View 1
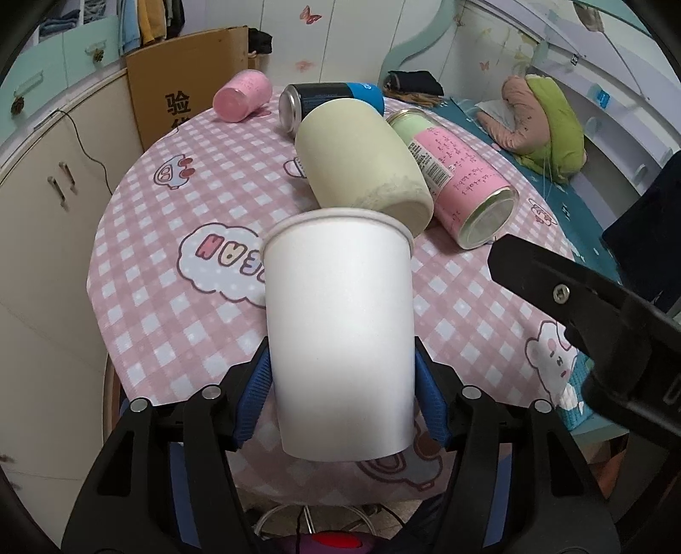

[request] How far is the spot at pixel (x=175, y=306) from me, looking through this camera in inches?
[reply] 5.5 inches
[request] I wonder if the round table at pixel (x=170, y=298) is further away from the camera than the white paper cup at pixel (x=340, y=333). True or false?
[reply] True
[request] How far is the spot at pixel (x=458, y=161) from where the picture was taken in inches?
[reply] 6.8 inches
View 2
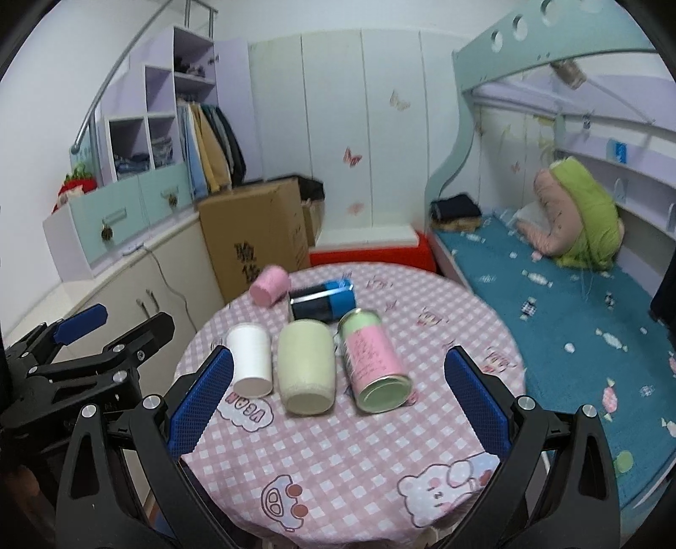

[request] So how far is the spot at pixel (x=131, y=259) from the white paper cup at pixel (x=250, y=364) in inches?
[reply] 30.7 inches
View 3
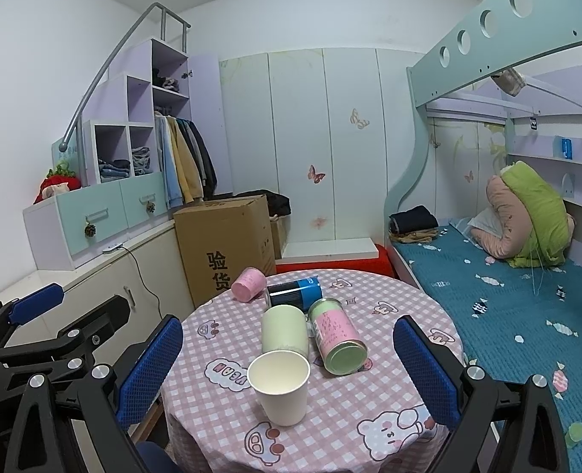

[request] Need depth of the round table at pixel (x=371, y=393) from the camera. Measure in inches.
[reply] 12.3 inches
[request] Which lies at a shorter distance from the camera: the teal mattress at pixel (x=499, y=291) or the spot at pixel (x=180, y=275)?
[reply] The teal mattress at pixel (x=499, y=291)
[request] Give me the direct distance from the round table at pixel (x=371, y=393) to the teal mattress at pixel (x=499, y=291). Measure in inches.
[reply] 41.0 inches
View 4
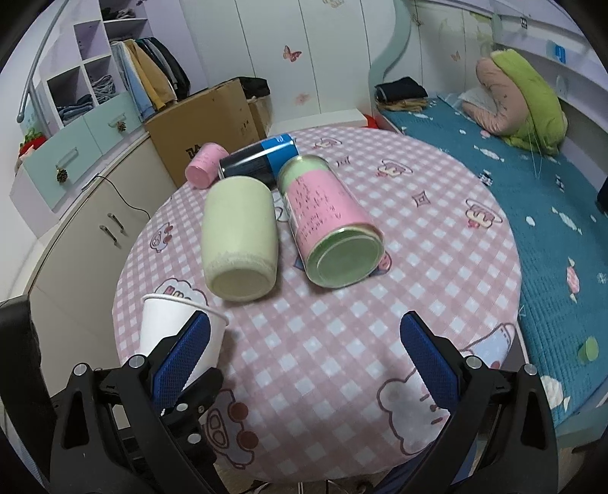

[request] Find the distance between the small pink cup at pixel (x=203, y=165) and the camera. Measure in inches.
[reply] 14.4 inches
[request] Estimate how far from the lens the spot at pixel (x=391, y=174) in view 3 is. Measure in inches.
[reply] 70.8 inches
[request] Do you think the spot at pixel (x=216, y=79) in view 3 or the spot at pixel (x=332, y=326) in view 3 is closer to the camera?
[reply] The spot at pixel (x=332, y=326) in view 3
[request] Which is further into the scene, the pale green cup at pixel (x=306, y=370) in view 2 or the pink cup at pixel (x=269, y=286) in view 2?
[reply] The pink cup
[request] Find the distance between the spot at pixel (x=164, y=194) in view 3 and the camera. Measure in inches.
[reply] 54.5 inches
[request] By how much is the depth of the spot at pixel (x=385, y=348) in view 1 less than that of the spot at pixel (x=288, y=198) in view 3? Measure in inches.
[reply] 69.1 inches
